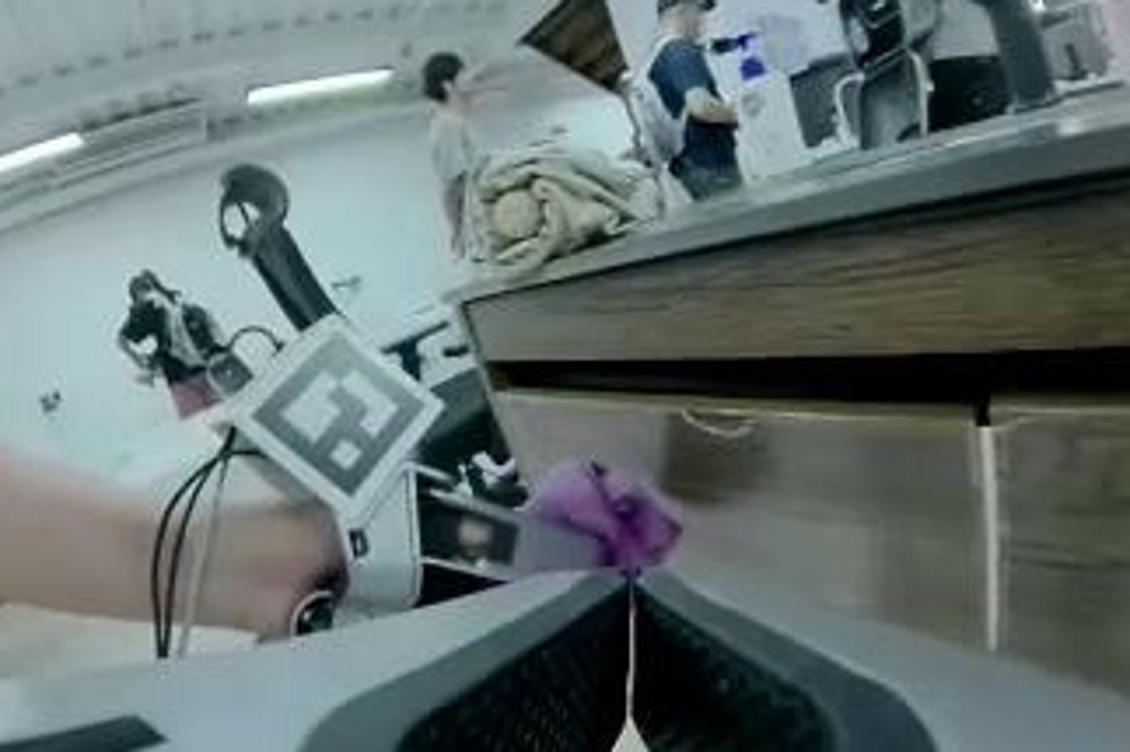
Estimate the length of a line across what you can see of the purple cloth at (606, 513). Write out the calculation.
Actual size ~ 7.8 cm
Edge pixels: (549, 478), (668, 552)
Size in the image = sqrt((668 - 549)**2 + (552 - 478)**2) = 140 px
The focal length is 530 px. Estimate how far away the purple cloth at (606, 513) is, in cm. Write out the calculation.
Depth = focal length * actual size / size in the image = 530 * 7.8 / 140 = 29.5 cm
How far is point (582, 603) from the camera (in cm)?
9.3
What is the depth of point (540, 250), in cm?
30.5
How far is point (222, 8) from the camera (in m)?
2.55
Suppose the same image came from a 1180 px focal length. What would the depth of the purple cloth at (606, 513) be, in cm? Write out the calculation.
Depth = focal length * actual size / size in the image = 1180 * 7.8 / 140 = 65.7 cm
